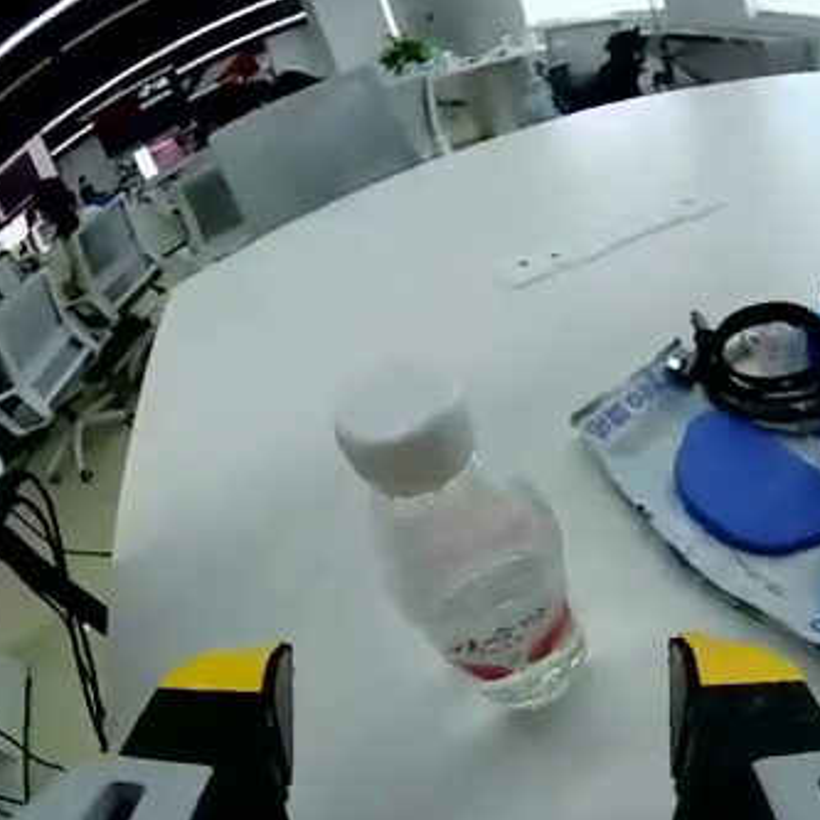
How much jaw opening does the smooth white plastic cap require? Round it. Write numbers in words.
three centimetres
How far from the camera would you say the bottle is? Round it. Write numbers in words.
thirteen centimetres
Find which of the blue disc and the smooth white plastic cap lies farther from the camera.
the blue disc
